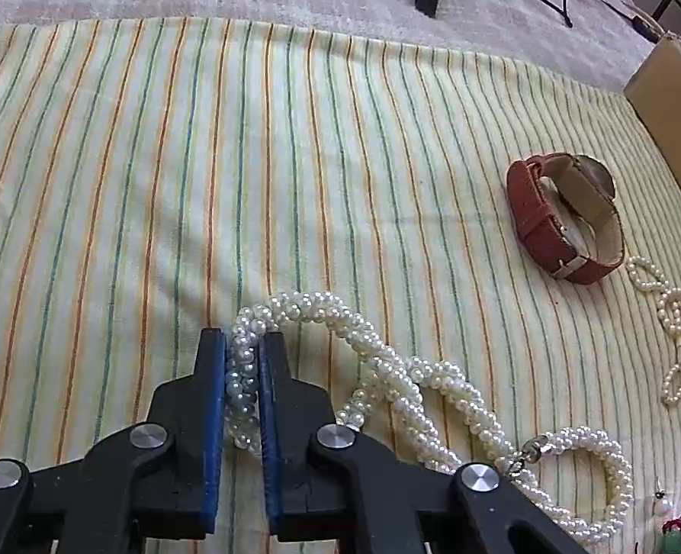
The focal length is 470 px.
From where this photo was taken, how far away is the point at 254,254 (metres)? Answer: Approx. 0.140 metres
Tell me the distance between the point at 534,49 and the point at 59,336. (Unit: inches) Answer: Approx. 12.2 inches
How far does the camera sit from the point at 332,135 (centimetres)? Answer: Approx. 17.2 centimetres
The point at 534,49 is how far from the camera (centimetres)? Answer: Approx. 26.9 centimetres
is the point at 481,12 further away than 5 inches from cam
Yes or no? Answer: Yes
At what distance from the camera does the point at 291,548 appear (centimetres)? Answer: Approx. 10.8 centimetres
